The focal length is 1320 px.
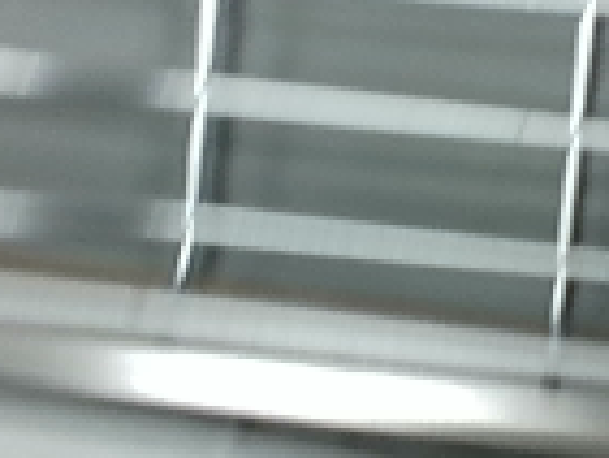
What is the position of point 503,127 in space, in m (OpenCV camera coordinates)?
(0.046, -0.023, 0.301)

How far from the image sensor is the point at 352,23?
307 millimetres

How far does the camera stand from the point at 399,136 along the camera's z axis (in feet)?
1.009

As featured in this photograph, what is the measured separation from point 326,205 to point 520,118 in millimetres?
50

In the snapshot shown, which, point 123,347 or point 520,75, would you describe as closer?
point 123,347

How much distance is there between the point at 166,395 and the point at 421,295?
9.1cm

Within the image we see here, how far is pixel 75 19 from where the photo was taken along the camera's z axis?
1.049 ft

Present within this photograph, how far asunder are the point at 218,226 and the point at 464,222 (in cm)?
5.8

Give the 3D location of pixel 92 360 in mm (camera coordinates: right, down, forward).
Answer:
(-36, 23, 236)

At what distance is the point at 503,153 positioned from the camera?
30.1cm

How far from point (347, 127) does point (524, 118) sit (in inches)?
1.65

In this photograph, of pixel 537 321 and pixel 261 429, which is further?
pixel 537 321

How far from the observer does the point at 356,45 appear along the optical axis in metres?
0.308

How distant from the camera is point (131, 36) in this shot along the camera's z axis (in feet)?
1.041

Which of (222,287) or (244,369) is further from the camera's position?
(222,287)

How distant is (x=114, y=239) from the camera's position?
320mm

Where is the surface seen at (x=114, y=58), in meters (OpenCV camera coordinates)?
(-0.044, -0.040, 0.319)

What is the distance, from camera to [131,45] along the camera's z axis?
1.042 feet

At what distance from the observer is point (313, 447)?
232 mm

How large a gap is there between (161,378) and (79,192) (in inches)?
3.90

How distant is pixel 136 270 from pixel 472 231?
0.080 meters
